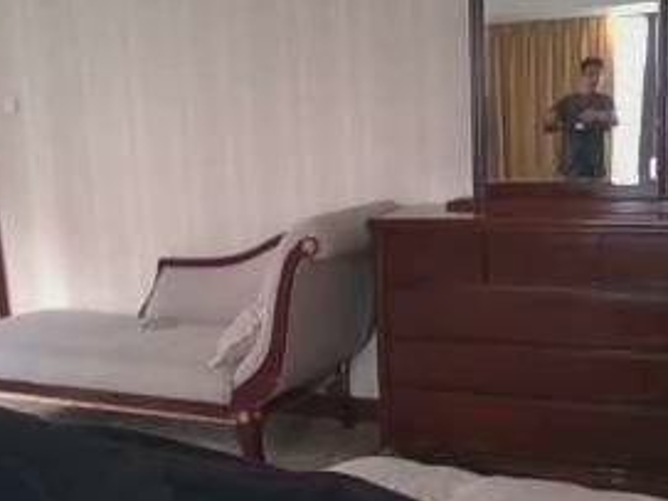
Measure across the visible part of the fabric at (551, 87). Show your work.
True span ≈ 53.6 cm
Edges: (548, 19), (557, 177)
Span in pixels = √((557 − 548)² + (177 − 19)²) = 158 px
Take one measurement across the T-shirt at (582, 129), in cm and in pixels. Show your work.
True span ≈ 28.5 cm
Edges: (582, 92), (582, 176)
Span in pixels = 176 − 92 = 84 px
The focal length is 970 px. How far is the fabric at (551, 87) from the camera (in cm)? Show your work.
Distance = focal length × true span / span in pixels = 970 × 53.6 / 158 = 329.1 cm
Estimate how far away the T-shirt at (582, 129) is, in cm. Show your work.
Distance = focal length × true span / span in pixels = 970 × 28.5 / 84 = 329.1 cm
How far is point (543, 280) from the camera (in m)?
3.02
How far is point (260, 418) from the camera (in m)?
3.26
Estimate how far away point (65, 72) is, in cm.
416.7
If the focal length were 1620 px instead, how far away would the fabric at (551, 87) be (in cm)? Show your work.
Distance = focal length × true span / span in pixels = 1620 × 53.6 / 158 = 549.6 cm
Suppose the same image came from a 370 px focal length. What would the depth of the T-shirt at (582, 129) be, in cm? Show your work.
Distance = focal length × true span / span in pixels = 370 × 28.5 / 84 = 125.5 cm
